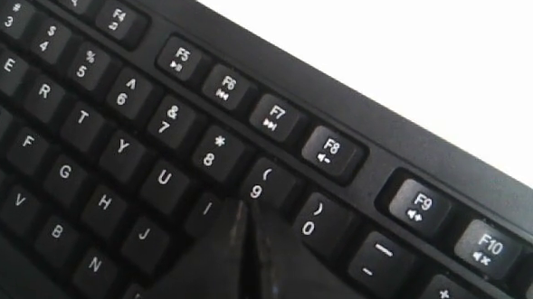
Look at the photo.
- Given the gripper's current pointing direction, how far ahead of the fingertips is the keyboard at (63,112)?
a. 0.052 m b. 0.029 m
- a.
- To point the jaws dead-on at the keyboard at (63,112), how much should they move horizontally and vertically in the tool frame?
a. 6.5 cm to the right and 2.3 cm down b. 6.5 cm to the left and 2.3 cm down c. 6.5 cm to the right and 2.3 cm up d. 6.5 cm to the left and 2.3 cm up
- d.
